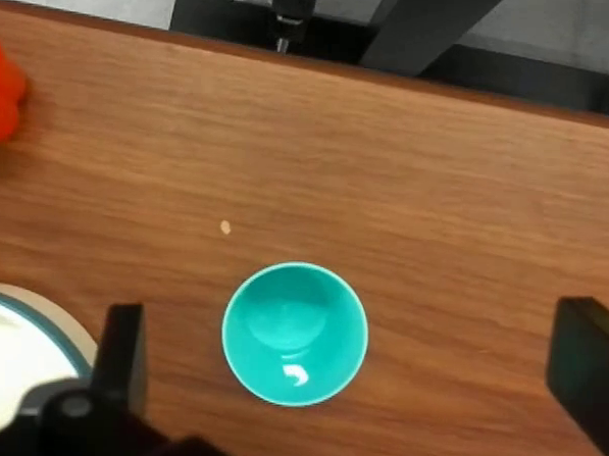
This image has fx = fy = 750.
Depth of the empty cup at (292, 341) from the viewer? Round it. 32 centimeters, roughly.
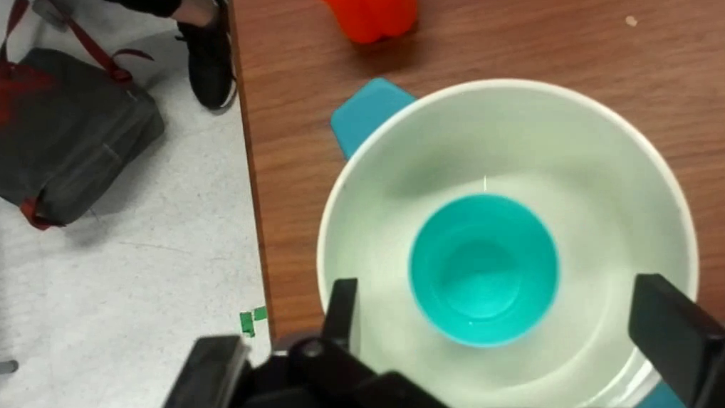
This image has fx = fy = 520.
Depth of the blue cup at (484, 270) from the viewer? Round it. 22 centimeters, roughly.
